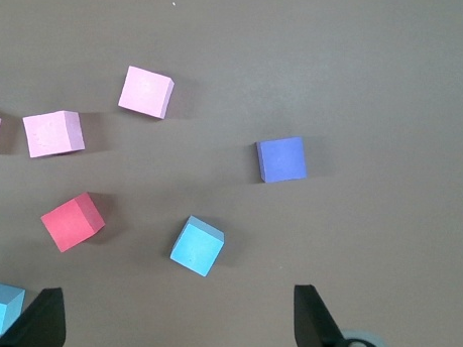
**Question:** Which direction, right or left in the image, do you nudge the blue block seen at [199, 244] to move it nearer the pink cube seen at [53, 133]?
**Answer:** left

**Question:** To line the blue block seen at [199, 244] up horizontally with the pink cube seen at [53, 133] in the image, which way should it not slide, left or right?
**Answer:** right

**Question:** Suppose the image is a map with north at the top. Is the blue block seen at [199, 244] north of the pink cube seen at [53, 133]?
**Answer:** no

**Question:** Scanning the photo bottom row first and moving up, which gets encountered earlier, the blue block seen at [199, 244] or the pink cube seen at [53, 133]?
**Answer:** the blue block

